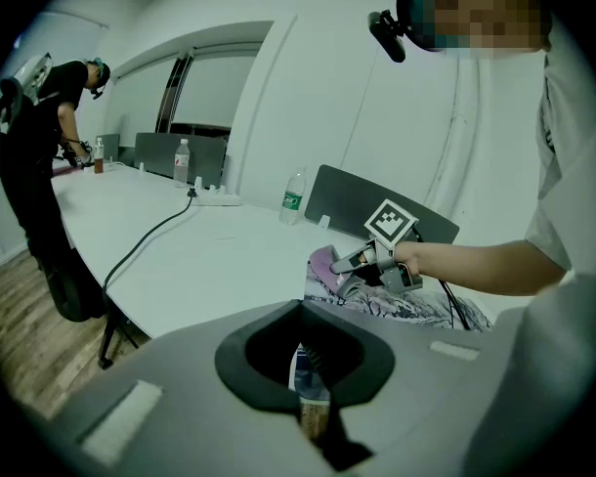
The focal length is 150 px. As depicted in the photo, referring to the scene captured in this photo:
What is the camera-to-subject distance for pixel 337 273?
1.013ft

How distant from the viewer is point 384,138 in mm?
549

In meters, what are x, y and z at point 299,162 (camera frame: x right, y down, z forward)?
(0.007, -0.359, 0.645)

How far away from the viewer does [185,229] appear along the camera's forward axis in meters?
0.326

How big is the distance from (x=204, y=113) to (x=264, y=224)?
0.969m

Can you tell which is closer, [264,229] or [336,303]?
[336,303]

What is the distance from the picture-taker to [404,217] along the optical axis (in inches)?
8.40

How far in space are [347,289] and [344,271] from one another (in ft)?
0.126

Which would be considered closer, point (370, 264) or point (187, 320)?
point (187, 320)

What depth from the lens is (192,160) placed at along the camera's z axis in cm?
57.4

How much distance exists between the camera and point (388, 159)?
58.9 centimetres

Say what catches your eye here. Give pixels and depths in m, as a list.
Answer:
- cloth [325,263]: 0.330 m

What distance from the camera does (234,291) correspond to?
9.01 inches

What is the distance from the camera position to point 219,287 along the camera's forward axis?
224mm

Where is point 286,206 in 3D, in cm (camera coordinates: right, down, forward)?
(-4.0, -11.4, 51.8)

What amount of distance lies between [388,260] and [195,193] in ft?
1.943

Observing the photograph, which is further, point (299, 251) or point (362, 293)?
point (299, 251)
